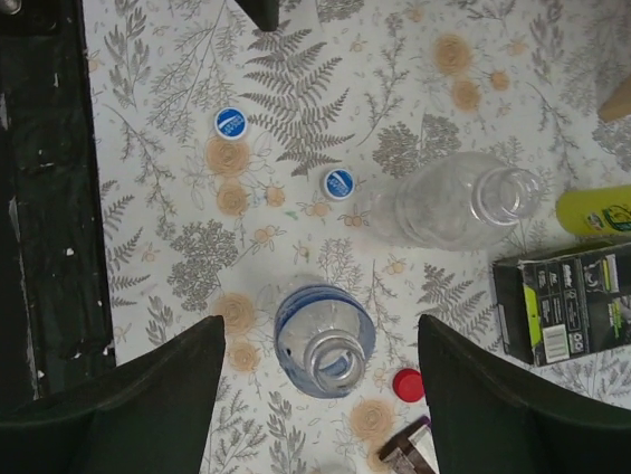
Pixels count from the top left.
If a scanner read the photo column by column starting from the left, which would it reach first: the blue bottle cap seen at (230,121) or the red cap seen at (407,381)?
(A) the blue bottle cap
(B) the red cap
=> A
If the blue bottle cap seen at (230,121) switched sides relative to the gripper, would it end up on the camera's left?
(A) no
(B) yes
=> A
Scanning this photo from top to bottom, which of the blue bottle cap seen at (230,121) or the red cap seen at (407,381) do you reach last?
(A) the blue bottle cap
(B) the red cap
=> B
